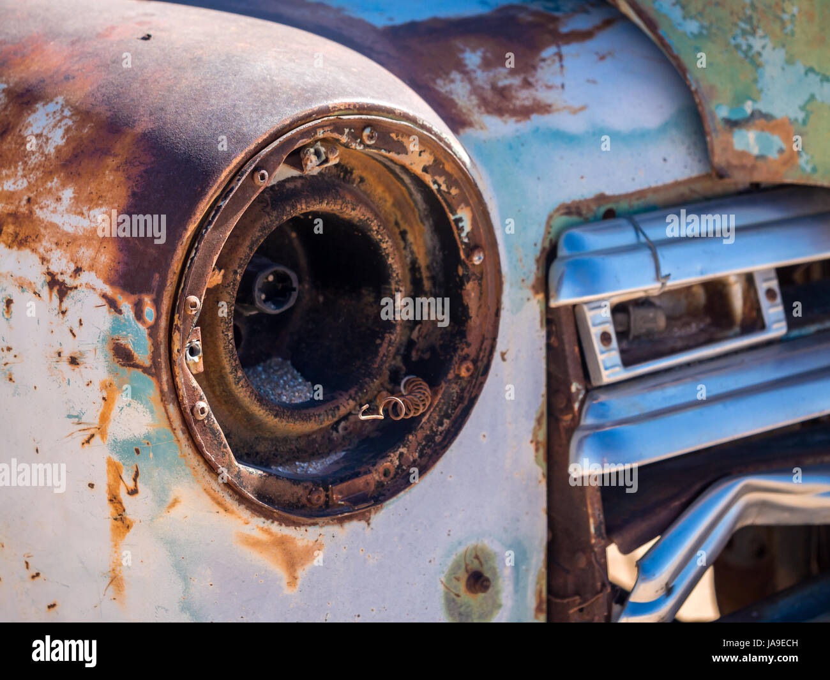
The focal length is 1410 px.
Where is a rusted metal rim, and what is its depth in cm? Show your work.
Position in the image: (447, 384)
Edge pixels: (301, 520), (407, 126)
Apparent size = sqrt((407 - 301)**2 + (520 - 126)**2) = 408 px
Real size ~ 20.2 cm
Distance from the camera = focal length * real size / apparent size = 1410 * 20.2 / 408 = 69.8 cm
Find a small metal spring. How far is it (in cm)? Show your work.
Position in the image: (403, 401)
Edge pixels: (361, 419), (429, 389)
Apparent size = sqrt((429 - 361)**2 + (419 - 389)**2) = 74 px
Real size ~ 3.8 cm
Distance from the camera = focal length * real size / apparent size = 1410 * 3.8 / 74 = 72.4 cm
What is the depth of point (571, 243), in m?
0.758
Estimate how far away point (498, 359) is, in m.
0.753
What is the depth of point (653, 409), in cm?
78.2
